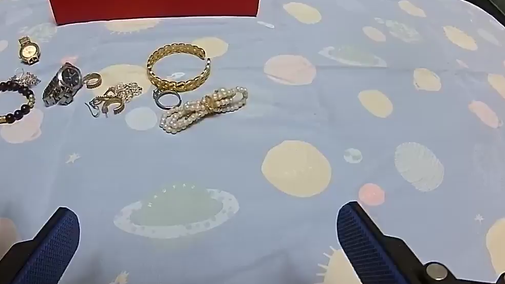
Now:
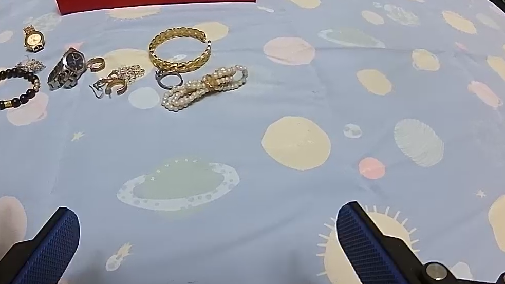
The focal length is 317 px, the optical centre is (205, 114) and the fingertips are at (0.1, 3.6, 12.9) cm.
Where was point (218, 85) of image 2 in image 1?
[217, 107]
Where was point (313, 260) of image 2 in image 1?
out of view
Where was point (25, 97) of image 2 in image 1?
[20, 113]
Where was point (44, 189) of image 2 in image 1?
[38, 212]
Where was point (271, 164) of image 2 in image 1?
[271, 191]
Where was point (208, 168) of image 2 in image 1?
[206, 194]
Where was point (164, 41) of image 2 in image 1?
[162, 57]
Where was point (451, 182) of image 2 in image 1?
[448, 207]
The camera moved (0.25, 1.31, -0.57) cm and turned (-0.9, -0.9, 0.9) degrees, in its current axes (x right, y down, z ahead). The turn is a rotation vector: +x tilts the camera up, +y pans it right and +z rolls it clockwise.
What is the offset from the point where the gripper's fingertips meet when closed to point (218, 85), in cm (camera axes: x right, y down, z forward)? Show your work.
Match in image 1: (217, 107)
Lens distortion: small
Without the rotation = (217, 107) rotated by (0.9, 0.9, -0.9) degrees = (222, 102)
Disparity in y = 102 − 85 = 17 px
Pixels from centre = 102 − 114 = -12 px
Depth = (focal length × move down − pixels from centre × move ahead) / disparity = (317 × 1.31 − (-12) × (-0.57)) / 17 = (415.27 − 6.84) / 17 = 408.43 / 17 = 24.0 cm
Right of the camera = (x − centre x) × depth / focal length = (218 − 205) × 24.0 / 317 = 1.0 cm
Down from the camera = (y − centre y) × depth / focal length = (85 − 114) × 24.0 / 317 = -2.2 cm
From the fingertips = (right, down, depth) − fingertips = (1.0, -2.2, 24.0) − (0.1, 3.6, 12.9) = (0.9, -5.8, 11.1) cm
Is that point where the fingertips would close? no
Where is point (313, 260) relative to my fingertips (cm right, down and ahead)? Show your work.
Match in image 1: out of view, so can't triangulate
Estimated depth ≈ 15.5 cm
Right of the camera ≈ 6.0 cm
Down from the camera ≈ 8.1 cm
From the fingertips = (right, down, depth) − fingertips = (6.0, 8.1, 15.5) − (0.1, 3.6, 12.9) = (5.9, 4.5, 2.6) cm
Is that point where the fingertips would close? no
